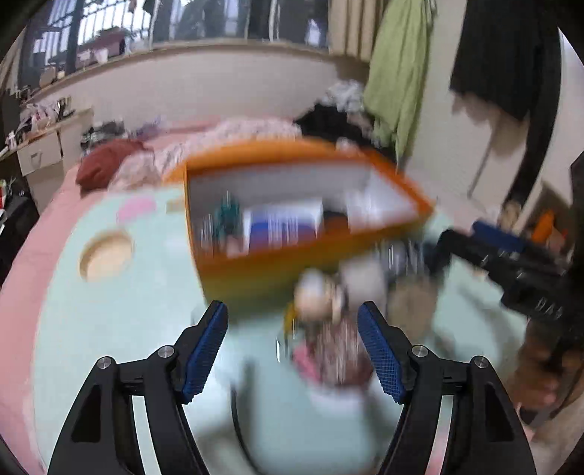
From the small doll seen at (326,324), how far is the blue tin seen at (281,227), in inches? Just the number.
4.1

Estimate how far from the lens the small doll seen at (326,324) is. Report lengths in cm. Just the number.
15.3

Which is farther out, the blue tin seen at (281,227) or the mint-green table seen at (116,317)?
blue tin

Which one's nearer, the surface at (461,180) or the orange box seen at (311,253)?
orange box seen at (311,253)

